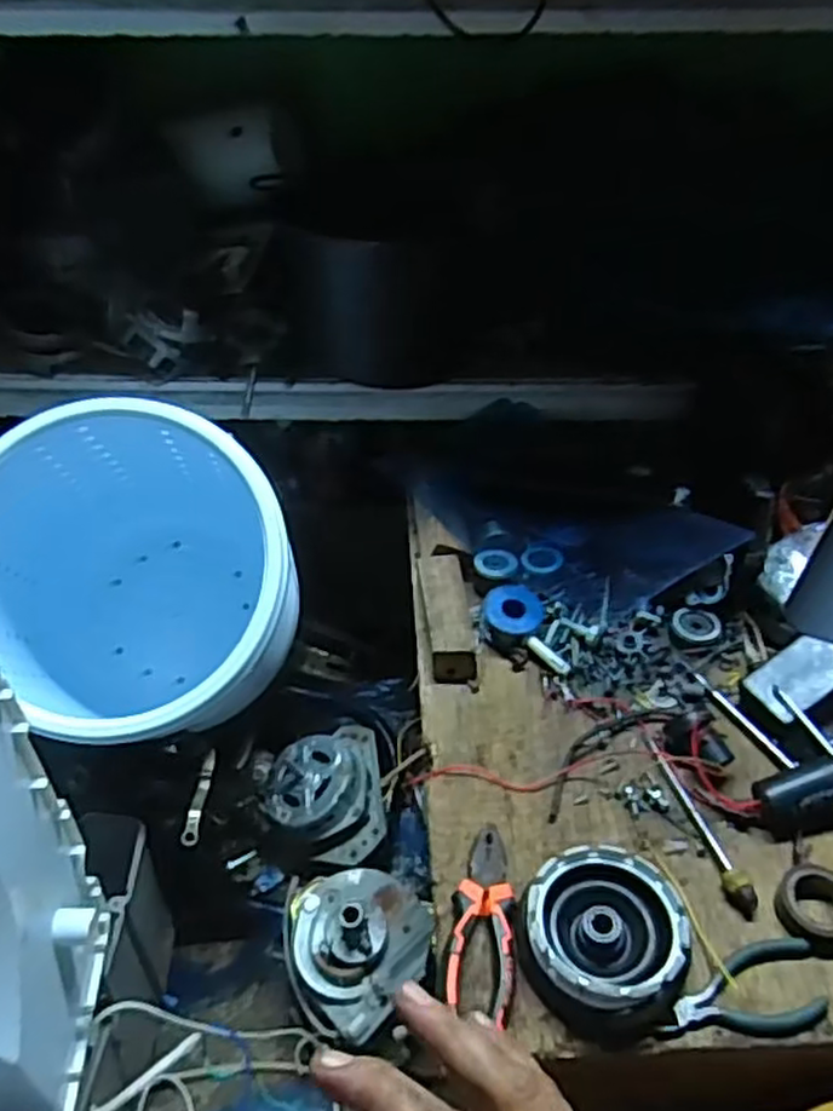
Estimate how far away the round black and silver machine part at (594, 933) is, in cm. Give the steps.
Endpoints: (604, 846), (604, 1043)
True span: about 13.0 cm
Apparent span = 1043 - 846 = 197 px
Focal length: about 840 px
Depth = focal length * true span / apparent span = 840 * 13.0 / 197 = 55.4 cm
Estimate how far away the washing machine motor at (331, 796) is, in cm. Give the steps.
Endpoints: (343, 726), (342, 867)
True span: about 16.1 cm
Apparent span = sqrt((343 - 342)^2 + (867 - 726)^2) = 141 px
Depth = focal length * true span / apparent span = 840 * 16.1 / 141 = 95.9 cm
